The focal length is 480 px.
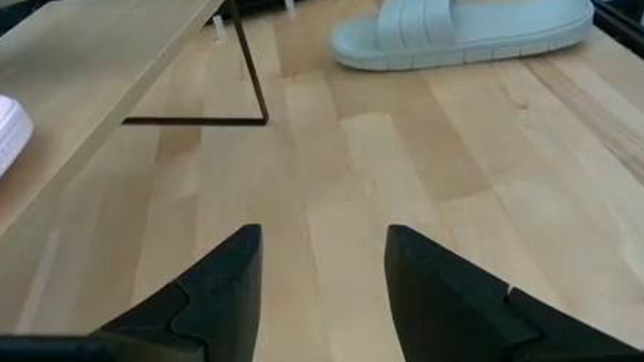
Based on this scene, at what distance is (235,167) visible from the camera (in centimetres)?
44.1

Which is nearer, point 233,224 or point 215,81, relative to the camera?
point 233,224

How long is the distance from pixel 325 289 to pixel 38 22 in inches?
13.15

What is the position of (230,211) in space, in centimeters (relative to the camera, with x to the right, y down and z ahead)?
(-7.8, 2.5, 39.9)

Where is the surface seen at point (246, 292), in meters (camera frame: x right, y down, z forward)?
(-0.013, 0.019, 0.080)

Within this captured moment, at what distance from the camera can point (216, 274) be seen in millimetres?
78

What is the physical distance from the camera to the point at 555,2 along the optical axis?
1.603 feet

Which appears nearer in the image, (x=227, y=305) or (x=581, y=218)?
(x=227, y=305)

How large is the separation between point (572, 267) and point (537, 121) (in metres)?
0.150

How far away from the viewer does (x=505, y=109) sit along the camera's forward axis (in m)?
0.438

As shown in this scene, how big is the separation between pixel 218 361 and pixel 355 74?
0.481 meters

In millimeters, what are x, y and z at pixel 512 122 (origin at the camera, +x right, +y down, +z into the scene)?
(162, -50, 423)

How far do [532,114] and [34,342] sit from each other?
1.467 feet

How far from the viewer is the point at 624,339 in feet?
0.912

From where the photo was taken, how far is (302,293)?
13.00 inches

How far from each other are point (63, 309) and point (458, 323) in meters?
0.360

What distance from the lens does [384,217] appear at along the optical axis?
0.369m

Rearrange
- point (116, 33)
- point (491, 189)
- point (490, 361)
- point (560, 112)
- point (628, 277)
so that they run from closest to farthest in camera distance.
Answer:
point (490, 361)
point (628, 277)
point (116, 33)
point (491, 189)
point (560, 112)

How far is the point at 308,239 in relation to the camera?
1.197 feet

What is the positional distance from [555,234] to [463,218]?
0.192 feet

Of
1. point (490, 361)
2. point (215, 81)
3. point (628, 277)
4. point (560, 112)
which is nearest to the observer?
point (490, 361)

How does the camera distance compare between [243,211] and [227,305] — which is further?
[243,211]

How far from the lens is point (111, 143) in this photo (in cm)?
50.5
